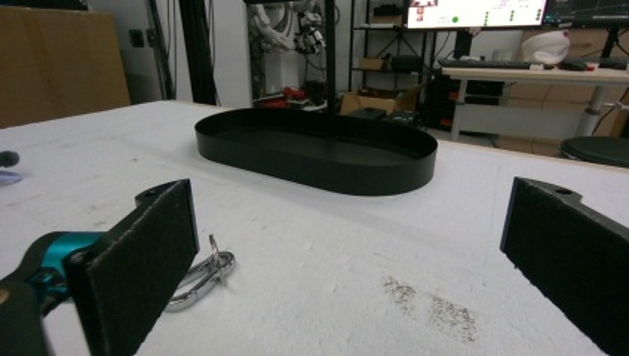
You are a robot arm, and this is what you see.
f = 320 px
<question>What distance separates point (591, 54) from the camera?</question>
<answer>154.7 centimetres</answer>
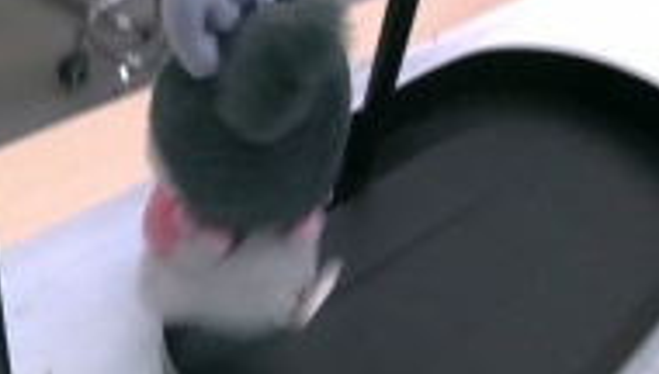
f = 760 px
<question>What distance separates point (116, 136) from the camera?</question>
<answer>39.3 centimetres</answer>
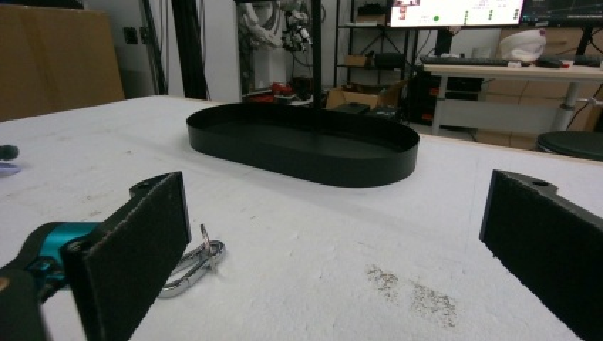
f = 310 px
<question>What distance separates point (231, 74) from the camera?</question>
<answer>253.7 centimetres</answer>
